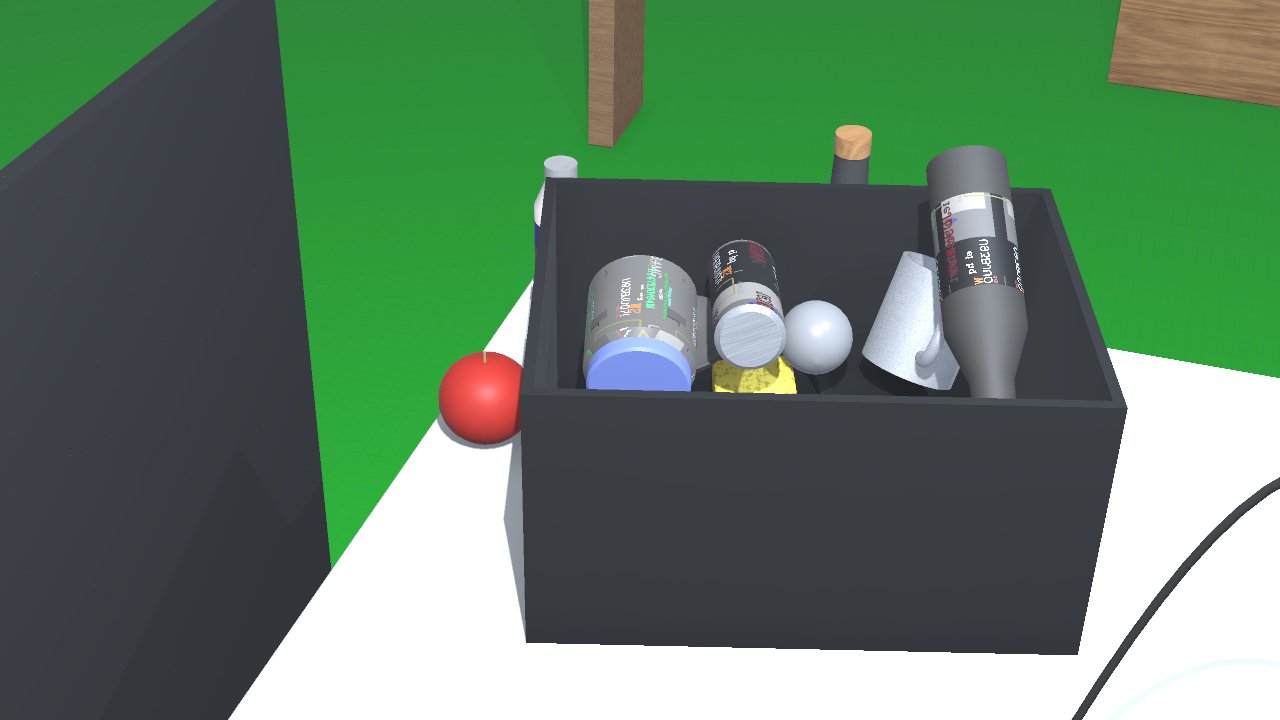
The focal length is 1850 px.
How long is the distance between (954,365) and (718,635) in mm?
280

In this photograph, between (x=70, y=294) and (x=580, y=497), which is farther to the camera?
(x=70, y=294)

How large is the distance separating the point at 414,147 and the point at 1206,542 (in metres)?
3.030

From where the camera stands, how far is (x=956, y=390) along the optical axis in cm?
156.6

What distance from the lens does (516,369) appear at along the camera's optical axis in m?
1.515

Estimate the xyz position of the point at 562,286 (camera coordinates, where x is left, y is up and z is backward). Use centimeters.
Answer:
(6.3, 6.0, -151.3)

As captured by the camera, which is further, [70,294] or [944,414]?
[70,294]

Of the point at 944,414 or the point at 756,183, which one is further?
the point at 756,183

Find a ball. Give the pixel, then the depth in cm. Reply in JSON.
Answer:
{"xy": [817, 337], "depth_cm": 139.4}

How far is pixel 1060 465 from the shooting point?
1.244 metres

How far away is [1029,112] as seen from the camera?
4.142 metres

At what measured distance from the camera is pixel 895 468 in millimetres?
1247

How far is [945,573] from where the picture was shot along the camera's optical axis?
1298mm

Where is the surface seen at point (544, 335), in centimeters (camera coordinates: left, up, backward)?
(7.0, 1.8, -134.8)

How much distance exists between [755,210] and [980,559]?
347 mm

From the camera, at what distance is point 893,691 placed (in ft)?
4.285

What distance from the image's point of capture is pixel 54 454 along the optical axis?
1526 millimetres

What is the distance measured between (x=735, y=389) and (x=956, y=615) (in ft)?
0.795

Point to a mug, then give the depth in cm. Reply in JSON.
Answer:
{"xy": [912, 327], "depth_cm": 140.0}
